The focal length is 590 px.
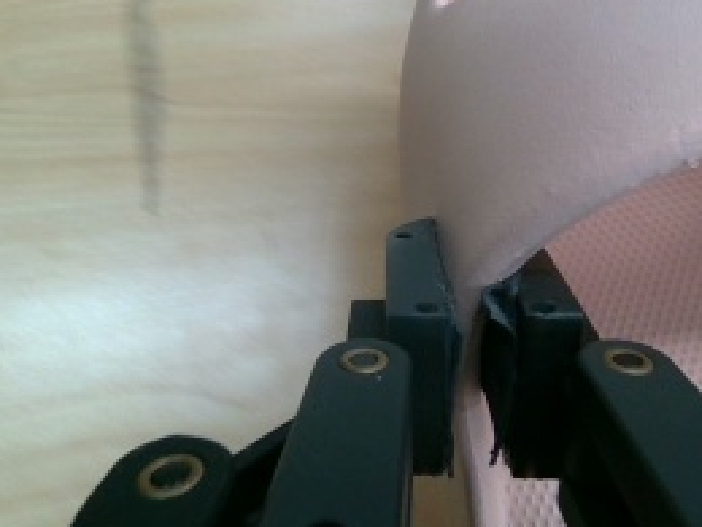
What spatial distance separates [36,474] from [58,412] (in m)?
0.02

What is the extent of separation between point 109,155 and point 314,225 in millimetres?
68

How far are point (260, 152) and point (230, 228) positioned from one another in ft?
0.10

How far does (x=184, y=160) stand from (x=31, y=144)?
46mm

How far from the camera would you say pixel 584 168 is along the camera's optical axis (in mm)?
78

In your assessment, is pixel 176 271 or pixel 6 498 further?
pixel 176 271

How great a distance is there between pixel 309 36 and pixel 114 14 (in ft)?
0.22

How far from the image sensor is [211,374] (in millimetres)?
176

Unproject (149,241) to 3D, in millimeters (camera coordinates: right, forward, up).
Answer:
(-61, 186, 7)

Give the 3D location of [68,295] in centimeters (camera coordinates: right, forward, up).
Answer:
(-8.1, 17.7, -0.9)

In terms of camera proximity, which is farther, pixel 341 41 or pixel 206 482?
pixel 341 41

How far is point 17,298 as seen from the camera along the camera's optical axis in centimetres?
17.5

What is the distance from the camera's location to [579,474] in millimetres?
71

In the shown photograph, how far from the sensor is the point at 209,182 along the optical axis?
196 millimetres

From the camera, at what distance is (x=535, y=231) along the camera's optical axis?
83mm

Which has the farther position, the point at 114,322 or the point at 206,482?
the point at 114,322

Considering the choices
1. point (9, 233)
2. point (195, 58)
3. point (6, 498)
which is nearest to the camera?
point (6, 498)

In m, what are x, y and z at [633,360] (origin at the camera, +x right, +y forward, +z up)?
(0.036, 0.072, -0.012)

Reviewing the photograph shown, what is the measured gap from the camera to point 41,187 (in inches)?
7.33

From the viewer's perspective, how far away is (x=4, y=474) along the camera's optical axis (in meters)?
0.16

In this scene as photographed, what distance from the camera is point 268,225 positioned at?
0.19 m

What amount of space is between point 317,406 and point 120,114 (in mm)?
163

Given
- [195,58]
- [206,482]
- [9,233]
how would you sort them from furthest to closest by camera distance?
[195,58], [9,233], [206,482]
